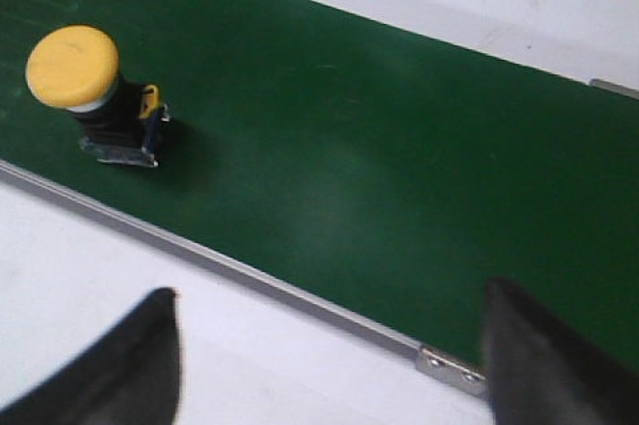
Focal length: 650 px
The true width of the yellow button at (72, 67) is 3.4 centimetres.
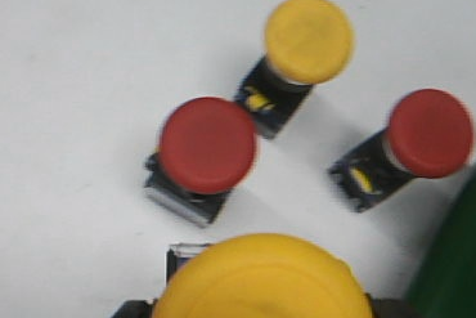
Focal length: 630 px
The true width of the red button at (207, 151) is 3.6 centimetres.
